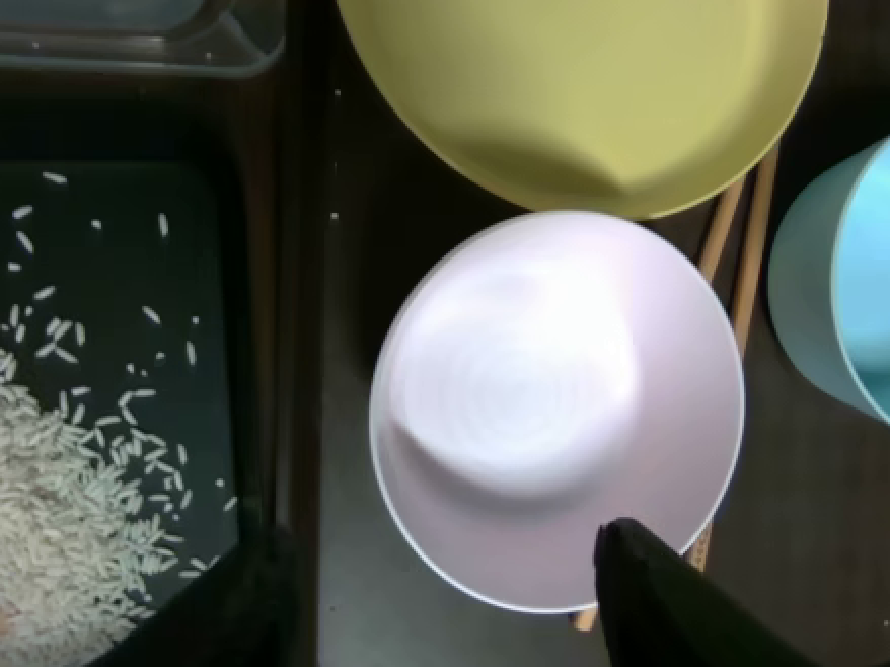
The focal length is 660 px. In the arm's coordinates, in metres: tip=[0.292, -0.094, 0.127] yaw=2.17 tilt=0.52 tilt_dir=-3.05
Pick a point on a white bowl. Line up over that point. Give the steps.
White bowl: pixel (556, 406)
Where the gripper would land: (335, 416)
Error right in the image ≈ 0.080 m
Error up in the image ≈ 0.001 m
Image right, in the arm's axes = (cos(yaw), sin(yaw)) = (cos(2.17), sin(2.17)) = (-0.564, 0.826)
Image up, in the arm's axes = (-sin(yaw), cos(yaw)) = (-0.826, -0.564)
Move = error right × image right + error up × image up = 0.080 × (-0.564, 0.826) + 0.001 × (-0.826, -0.564) = (-0.046, 0.066) m
Target = tip + move = (0.292, -0.094) + (-0.046, 0.066) = (0.246, -0.028) m
Length of the move = √((-0.046)² + 0.066²) = 0.080 m
Already lined up (within 0.02 m)? 0.080 ≥ 0.02, so no
